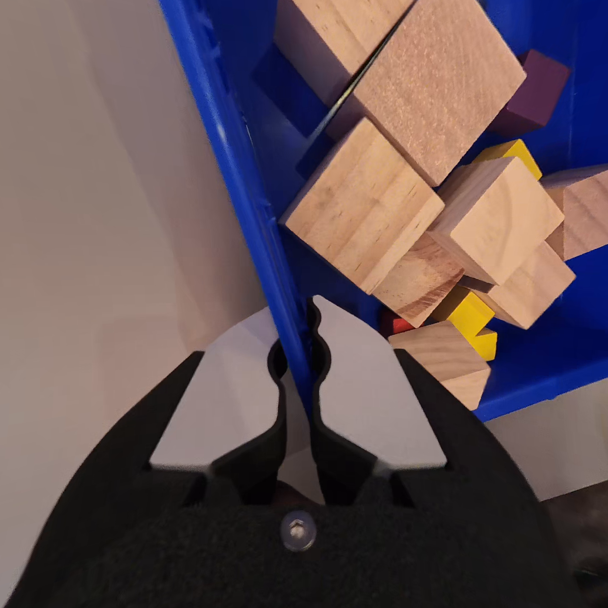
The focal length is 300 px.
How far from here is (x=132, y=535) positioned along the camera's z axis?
4.6 centimetres

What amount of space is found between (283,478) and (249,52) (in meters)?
0.26

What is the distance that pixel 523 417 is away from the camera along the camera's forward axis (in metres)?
0.26

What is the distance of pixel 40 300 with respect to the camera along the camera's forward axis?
0.16 meters

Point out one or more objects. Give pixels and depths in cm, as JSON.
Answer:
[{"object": "blue box", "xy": [240, 183], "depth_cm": 7.7}, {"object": "wooden cubes", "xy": [443, 84], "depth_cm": 11.8}]

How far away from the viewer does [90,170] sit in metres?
0.15

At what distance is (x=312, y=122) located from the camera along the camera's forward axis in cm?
15.4

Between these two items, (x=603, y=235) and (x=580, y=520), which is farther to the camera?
(x=580, y=520)

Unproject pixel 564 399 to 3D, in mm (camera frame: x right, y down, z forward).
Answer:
(231, 86, 260)

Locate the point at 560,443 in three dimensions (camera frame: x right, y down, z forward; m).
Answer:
(0.242, 0.133, 0.273)

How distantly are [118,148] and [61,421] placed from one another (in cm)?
16.4

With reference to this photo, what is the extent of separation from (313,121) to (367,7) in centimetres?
4.6

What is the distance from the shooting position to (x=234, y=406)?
2.91 inches

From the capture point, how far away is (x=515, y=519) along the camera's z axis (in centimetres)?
5.2

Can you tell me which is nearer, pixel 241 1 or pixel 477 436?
pixel 477 436

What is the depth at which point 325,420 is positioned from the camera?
0.07m

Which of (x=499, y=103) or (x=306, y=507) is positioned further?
(x=499, y=103)

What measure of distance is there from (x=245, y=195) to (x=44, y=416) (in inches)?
7.91
